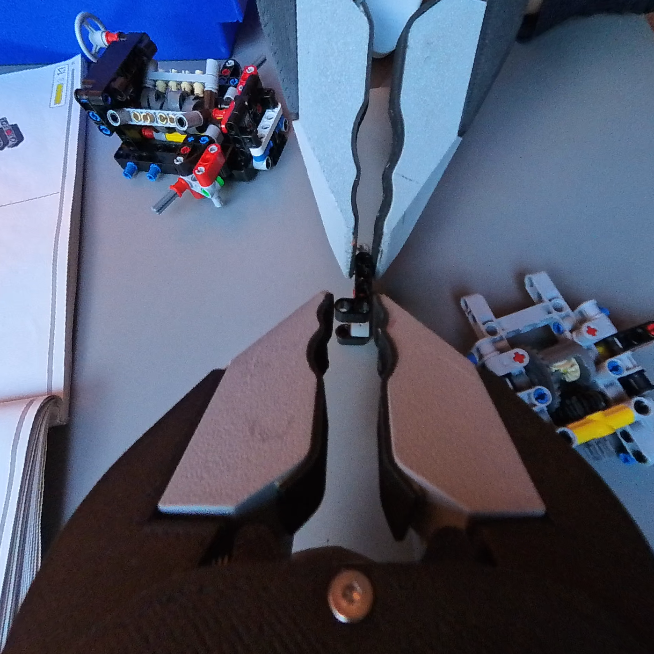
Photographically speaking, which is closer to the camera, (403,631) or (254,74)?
(403,631)

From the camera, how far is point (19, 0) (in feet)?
0.852

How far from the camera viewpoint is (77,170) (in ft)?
0.803

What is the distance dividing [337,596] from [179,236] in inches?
8.04

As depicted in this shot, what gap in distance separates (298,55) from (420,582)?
0.504 ft

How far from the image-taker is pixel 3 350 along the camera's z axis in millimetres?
194

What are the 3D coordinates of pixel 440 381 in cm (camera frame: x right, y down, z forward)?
(2.8, 1.4, 8.9)

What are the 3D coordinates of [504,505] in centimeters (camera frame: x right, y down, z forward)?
(3.1, 3.1, 6.2)

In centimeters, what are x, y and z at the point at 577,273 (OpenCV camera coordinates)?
(12.5, -2.6, 17.9)

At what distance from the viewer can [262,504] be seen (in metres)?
0.066

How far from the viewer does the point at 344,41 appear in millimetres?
130

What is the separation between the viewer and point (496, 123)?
22.6 cm

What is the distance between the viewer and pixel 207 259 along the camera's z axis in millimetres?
208

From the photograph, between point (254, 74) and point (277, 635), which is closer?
point (277, 635)

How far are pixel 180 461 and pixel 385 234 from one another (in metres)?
0.113

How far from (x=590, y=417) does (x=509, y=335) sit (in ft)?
0.141

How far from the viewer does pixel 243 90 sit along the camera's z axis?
0.210 metres

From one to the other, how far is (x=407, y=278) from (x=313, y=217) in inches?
2.52

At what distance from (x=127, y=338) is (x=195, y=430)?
5.27 inches

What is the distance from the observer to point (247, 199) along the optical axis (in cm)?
22.2
